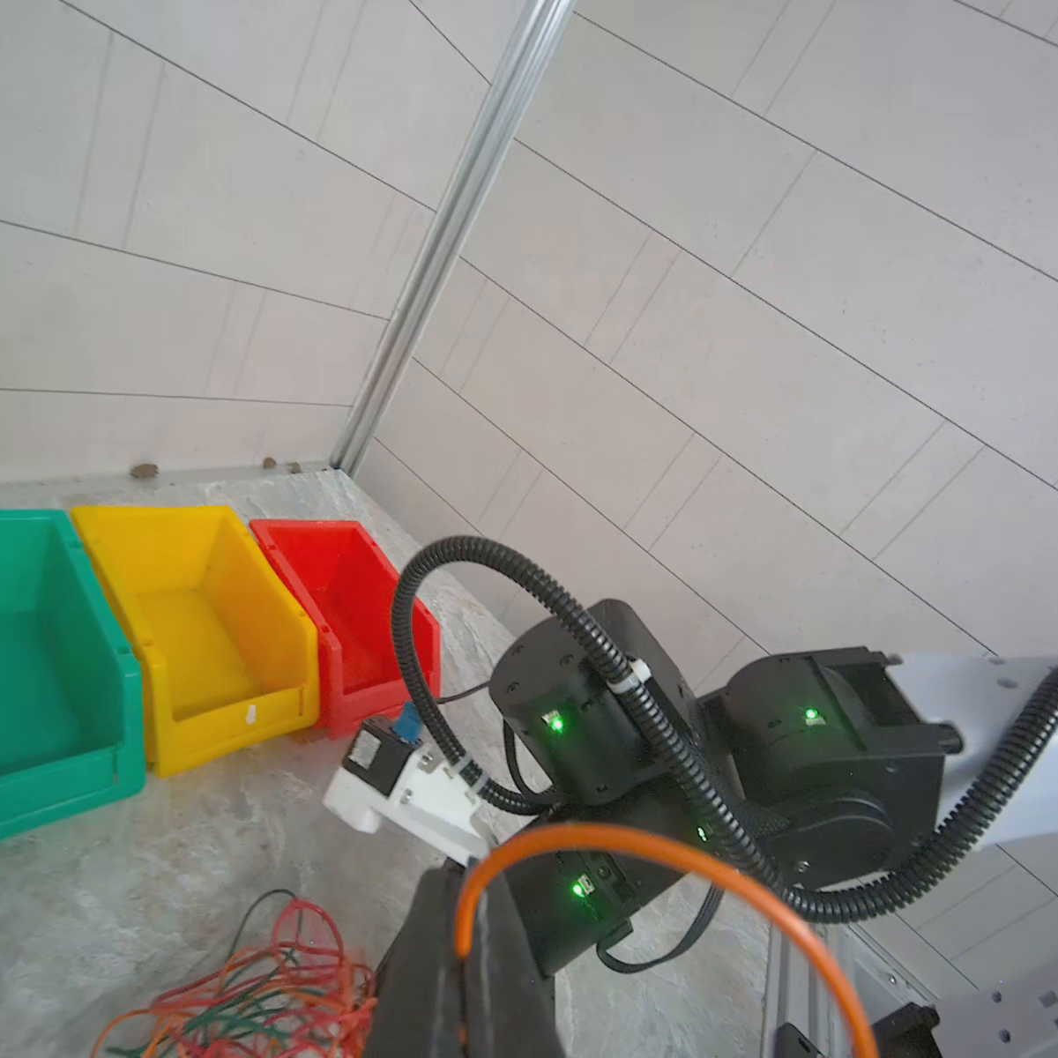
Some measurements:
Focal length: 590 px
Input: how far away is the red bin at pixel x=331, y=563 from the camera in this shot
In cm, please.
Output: 56.2
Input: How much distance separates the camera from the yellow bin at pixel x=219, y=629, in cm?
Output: 48.5
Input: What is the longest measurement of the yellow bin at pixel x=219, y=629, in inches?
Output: 7.0
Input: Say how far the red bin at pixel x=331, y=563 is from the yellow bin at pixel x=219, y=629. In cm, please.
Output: 11.7
